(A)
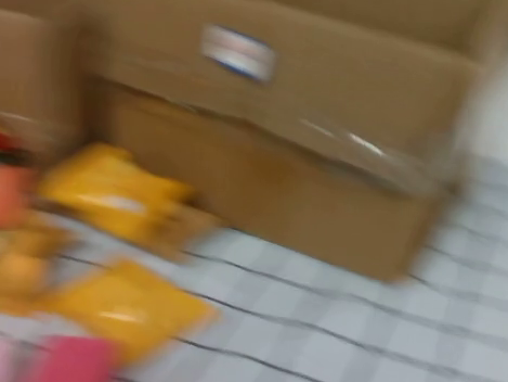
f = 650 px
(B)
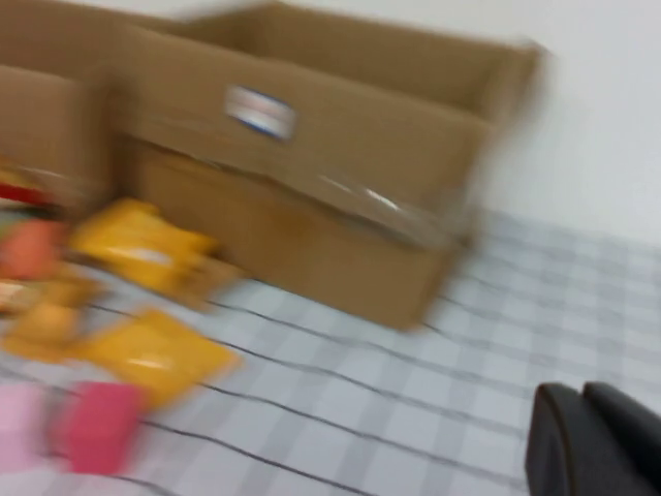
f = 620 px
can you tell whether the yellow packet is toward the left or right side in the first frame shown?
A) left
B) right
A
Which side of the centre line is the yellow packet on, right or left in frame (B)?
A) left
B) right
A
